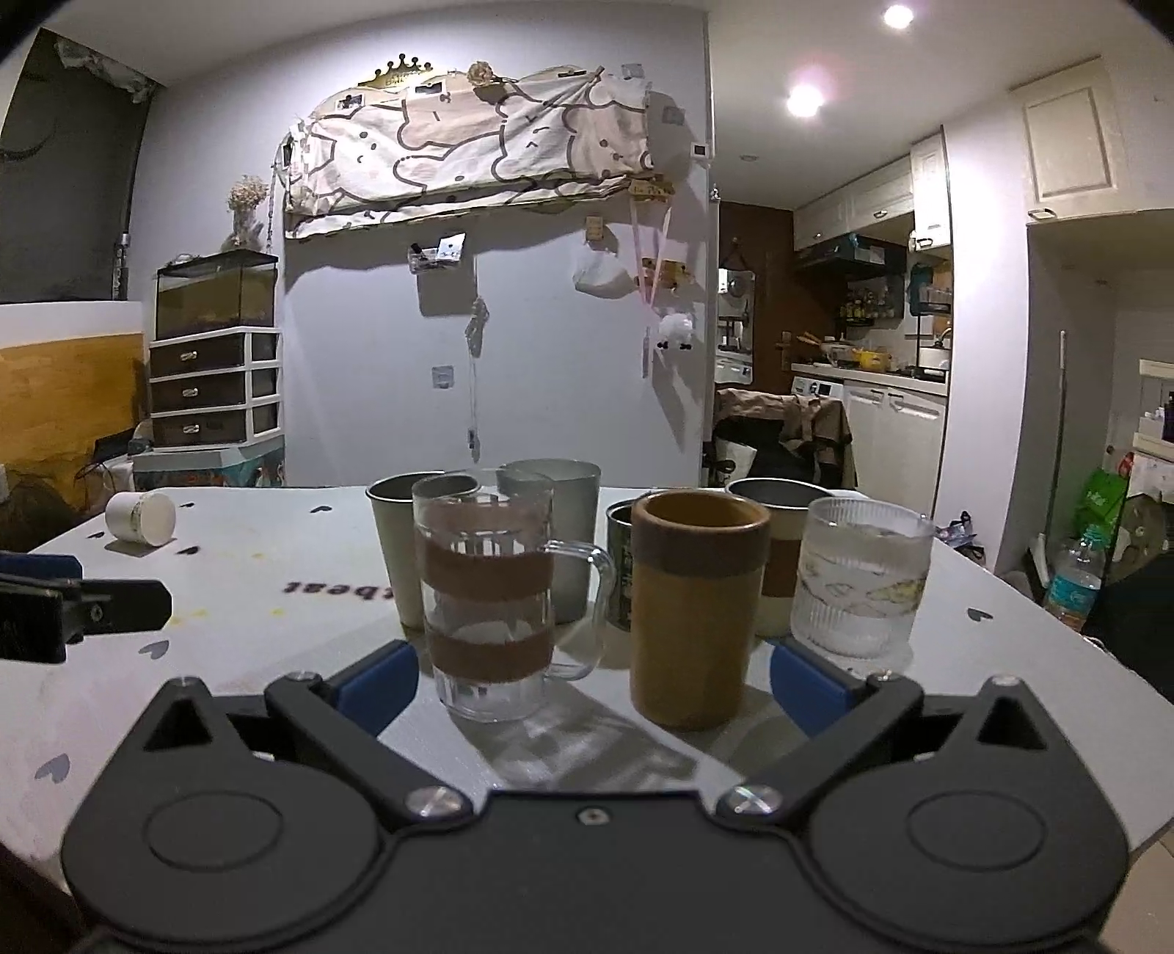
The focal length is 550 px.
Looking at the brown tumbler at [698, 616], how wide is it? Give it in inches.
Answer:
~2.6 inches
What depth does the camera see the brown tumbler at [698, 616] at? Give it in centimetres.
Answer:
~26.0 centimetres
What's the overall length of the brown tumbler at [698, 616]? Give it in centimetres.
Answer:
~13.6 centimetres
